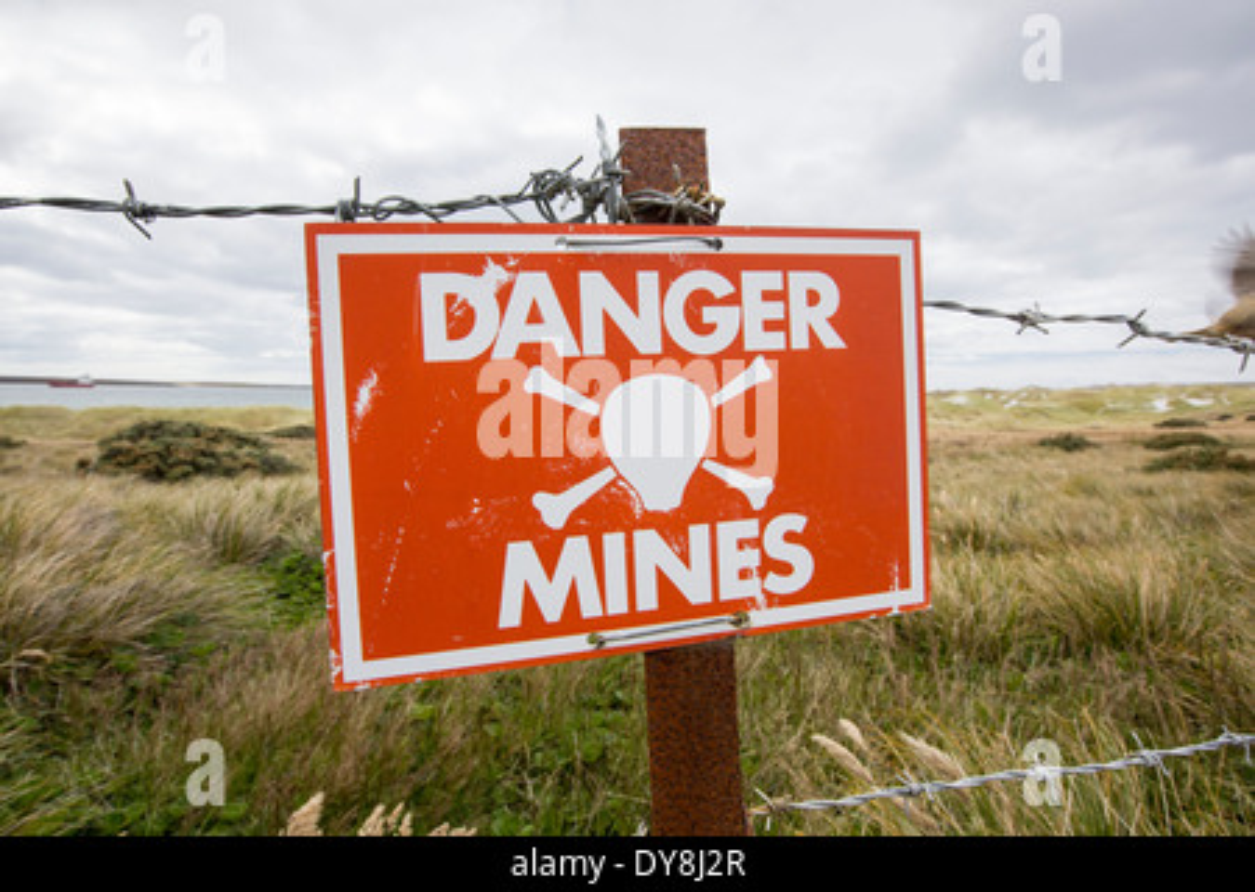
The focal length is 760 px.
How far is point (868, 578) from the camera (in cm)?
43.0
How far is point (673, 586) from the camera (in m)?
0.393
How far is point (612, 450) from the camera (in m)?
0.381
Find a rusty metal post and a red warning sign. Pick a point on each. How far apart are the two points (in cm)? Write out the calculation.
Rusty metal post: at (687, 670), depth ≈ 41.1 cm
Red warning sign: at (609, 436), depth ≈ 38.0 cm
Gap in the image plane ≈ 13.3 cm
Depth gap = 41.1 - 38.0 = 3.1 cm
Total distance = sqrt(gap in the image plane^2 + depth gap^2) = sqrt(13.3^2 + 3.1^2) = 13.7 cm
